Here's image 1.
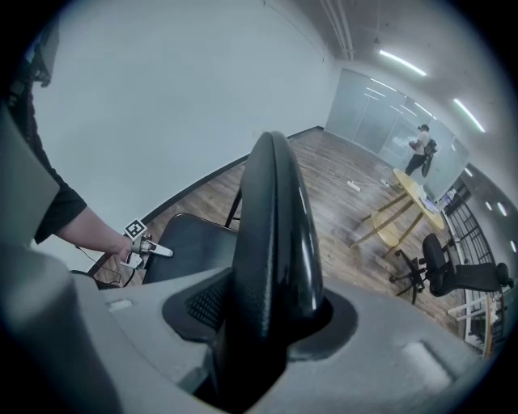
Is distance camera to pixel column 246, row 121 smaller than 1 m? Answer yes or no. no
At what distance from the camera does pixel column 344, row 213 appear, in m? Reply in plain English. In camera coordinates, pixel column 344, row 213 has a depth of 1.21 m.
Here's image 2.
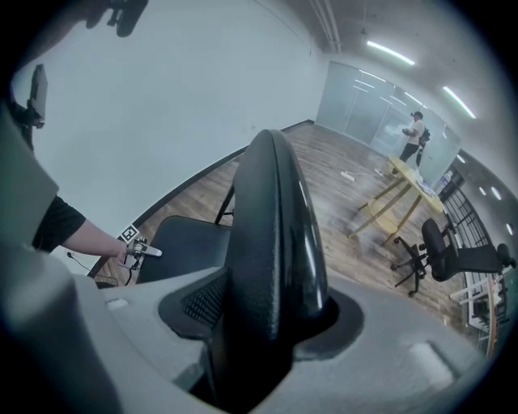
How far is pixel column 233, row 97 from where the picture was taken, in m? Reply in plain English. The scene depth at pixel column 233, row 97 is 1.03 m.
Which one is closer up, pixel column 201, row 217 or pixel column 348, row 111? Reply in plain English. Checking pixel column 201, row 217 against pixel column 348, row 111, the one with less depth is pixel column 201, row 217.
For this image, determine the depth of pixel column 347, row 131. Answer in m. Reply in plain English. Along the camera's viewing axis, pixel column 347, row 131 is 2.90 m out.
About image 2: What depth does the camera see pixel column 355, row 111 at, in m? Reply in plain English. Measured from the camera, pixel column 355, row 111 is 2.40 m away.
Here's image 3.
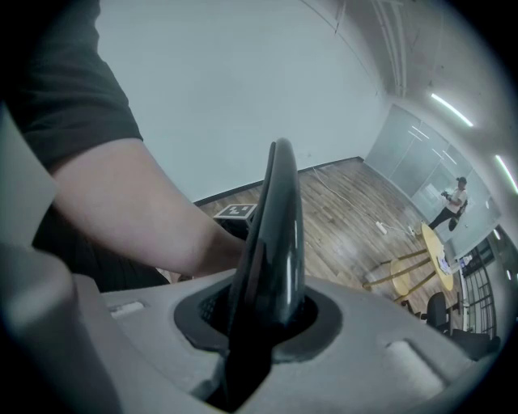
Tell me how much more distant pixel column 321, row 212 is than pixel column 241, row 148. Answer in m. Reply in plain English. Pixel column 321, row 212 is more remote from the camera than pixel column 241, row 148 by 0.34 m.
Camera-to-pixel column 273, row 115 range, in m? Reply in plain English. Pixel column 273, row 115 is at a depth of 0.96 m.
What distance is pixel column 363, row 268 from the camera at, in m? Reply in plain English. Pixel column 363, row 268 is at a depth of 0.95 m.
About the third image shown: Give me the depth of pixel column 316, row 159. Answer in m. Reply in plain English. The z-distance from the camera to pixel column 316, row 159 is 1.88 m.
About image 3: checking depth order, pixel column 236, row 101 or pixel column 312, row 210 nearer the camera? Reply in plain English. Looking at pixel column 236, row 101 and pixel column 312, row 210, the camera sits closer to pixel column 236, row 101.
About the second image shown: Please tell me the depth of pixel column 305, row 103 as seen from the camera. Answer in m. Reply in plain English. The camera sees pixel column 305, row 103 at a depth of 2.51 m.
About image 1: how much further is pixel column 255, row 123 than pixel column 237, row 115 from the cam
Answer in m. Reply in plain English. Taking pixel column 237, row 115 as the reference, pixel column 255, row 123 is farther away by 0.27 m.
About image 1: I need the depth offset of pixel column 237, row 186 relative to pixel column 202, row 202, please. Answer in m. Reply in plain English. The camera's distance to pixel column 237, row 186 is greater than its distance to pixel column 202, row 202 by 0.18 m.
